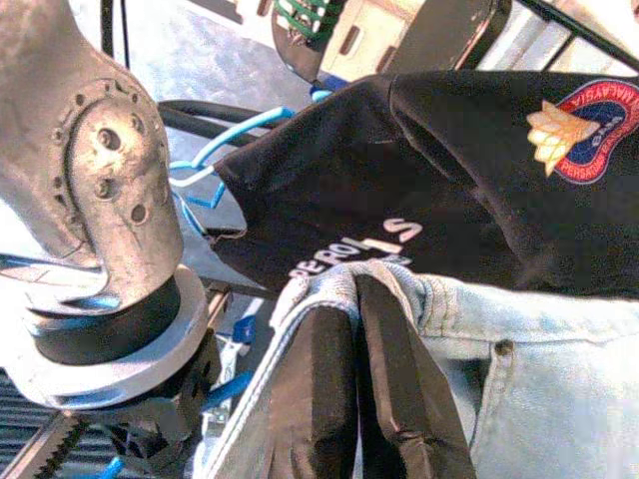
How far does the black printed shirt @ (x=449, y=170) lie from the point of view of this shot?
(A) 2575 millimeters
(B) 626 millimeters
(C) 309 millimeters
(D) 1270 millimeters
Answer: (C)
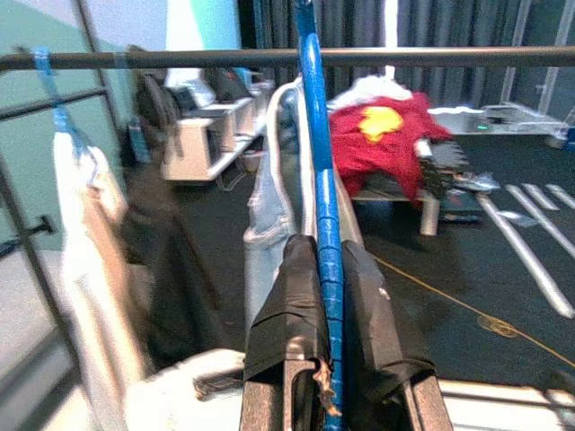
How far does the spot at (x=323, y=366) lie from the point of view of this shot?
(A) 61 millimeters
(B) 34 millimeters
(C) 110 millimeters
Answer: (A)
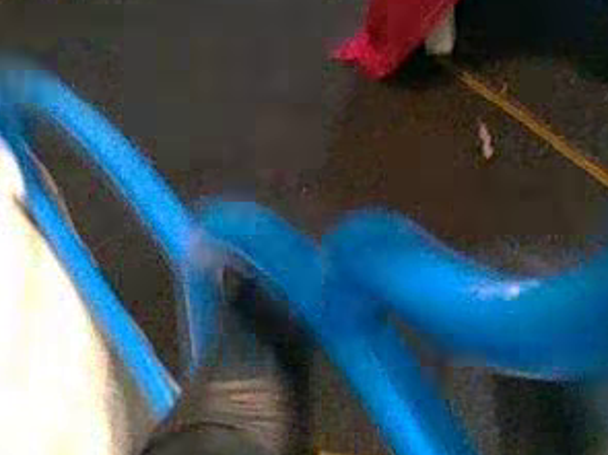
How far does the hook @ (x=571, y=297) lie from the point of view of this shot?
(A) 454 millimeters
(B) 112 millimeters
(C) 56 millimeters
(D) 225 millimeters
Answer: (C)
